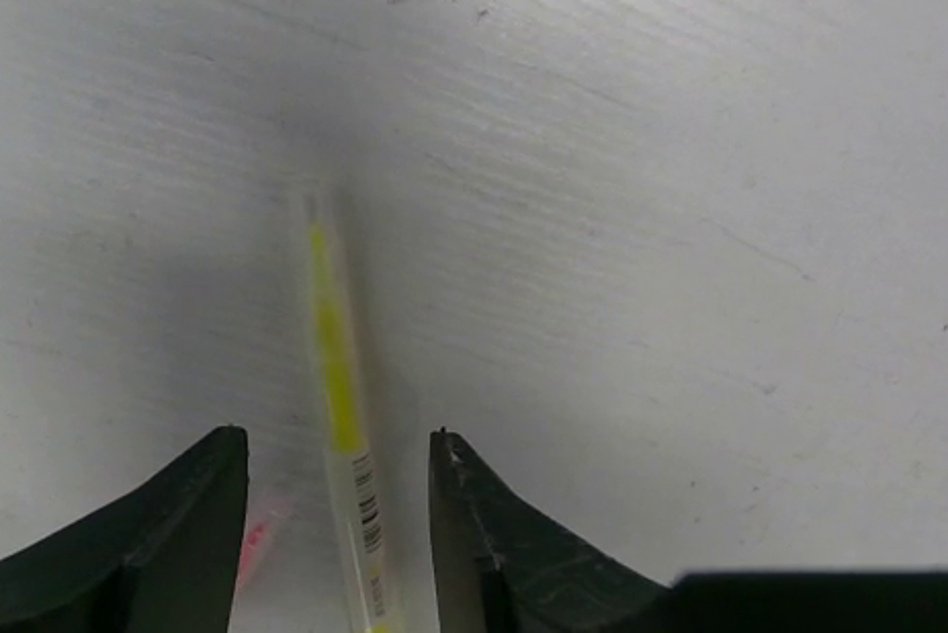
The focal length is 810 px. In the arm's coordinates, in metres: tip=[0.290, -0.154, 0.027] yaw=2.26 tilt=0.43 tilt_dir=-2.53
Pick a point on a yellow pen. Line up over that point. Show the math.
Yellow pen: pixel (353, 492)
Going straight down, the gripper lands at: (334, 410)
Error right in the picture ≈ 0.004 m
Error up in the picture ≈ -0.022 m
Picture right, in the arm's axes = (cos(yaw), sin(yaw)) = (cos(2.26), sin(2.26)) = (-0.636, 0.772)
Picture up, in the arm's axes = (-sin(yaw), cos(yaw)) = (-0.772, -0.636)
Move = error right × picture right + error up × picture up = 0.004 × (-0.636, 0.772) + (-0.022) × (-0.772, -0.636) = (0.014, 0.017) m
Goal = tip + move = (0.290, -0.154) + (0.014, 0.017) = (0.304, -0.137) m
Distance to move = √(0.014² + 0.017²) = 0.022 m
Already lined up (within 0.02 m)? 0.022 ≥ 0.02, so no
